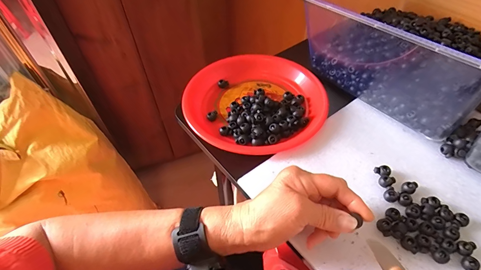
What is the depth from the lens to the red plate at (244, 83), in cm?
47.0
